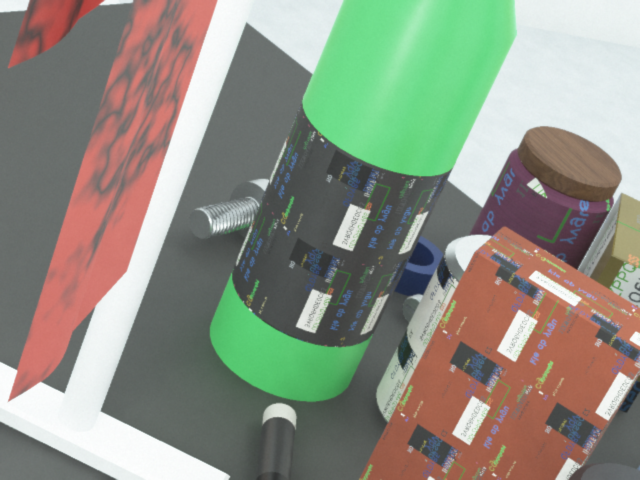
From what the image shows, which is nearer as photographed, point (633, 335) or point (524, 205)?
point (633, 335)

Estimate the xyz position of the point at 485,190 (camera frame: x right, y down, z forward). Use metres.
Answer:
(0.341, -0.102, 3.066)

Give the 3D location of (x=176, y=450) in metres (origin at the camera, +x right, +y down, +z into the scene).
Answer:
(-0.071, 0.105, 0.741)

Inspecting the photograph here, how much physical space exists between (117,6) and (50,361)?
711 mm

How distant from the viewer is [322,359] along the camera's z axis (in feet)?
2.683

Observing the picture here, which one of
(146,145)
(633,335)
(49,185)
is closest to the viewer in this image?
(146,145)

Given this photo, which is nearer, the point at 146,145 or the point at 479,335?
the point at 146,145

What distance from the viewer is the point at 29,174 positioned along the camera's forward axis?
0.923 metres

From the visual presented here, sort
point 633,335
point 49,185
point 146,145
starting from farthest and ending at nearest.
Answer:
point 49,185 → point 633,335 → point 146,145

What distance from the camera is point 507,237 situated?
69.1 centimetres

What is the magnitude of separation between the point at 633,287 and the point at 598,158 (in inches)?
4.24

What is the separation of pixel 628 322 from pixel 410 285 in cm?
30.8

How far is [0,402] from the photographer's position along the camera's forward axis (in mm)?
724

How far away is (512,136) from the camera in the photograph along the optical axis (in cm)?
334.3

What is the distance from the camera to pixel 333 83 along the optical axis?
0.750 m

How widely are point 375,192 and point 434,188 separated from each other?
0.115 ft

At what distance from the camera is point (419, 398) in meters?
0.708

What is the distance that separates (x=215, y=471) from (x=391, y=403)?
13.5 cm

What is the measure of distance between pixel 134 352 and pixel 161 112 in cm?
32.9

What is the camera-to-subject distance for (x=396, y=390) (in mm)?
831

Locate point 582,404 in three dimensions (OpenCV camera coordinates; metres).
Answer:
(0.118, 0.074, 0.669)

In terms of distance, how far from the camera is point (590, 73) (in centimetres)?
385.9

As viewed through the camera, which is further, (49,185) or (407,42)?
(49,185)
